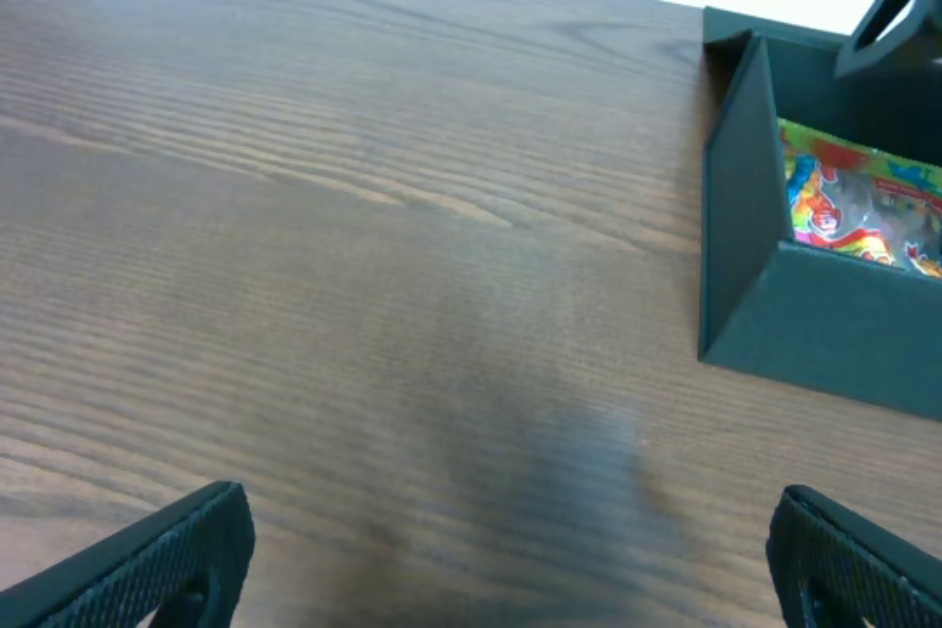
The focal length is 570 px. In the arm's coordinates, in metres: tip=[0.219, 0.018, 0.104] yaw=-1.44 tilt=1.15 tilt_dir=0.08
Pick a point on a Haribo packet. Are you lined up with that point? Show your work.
Haribo packet: at (873, 199)
Spot straight below the gripper: below the image
Gap right in the image ≈ 0.216 m
Gap up in the image ≈ 0.220 m
Image right, in the arm's axes = (cos(yaw), sin(yaw)) = (cos(-1.44), sin(-1.44)) = (0.130, -0.991)
Image up, in the arm's axes = (-sin(yaw), cos(yaw)) = (0.991, 0.130)
Move = gap right · image right + gap up · image up = 0.216 · (0.130, -0.991) + 0.220 · (0.991, 0.130) = (0.246, -0.185) m
Goal = tip + move = (0.219, 0.018) + (0.246, -0.185) = (0.465, -0.167) m
Distance to move = √(0.246² + (-0.185)²) = 0.308 m
Lined up (within 0.02 m)? 0.308 ≥ 0.02, so no
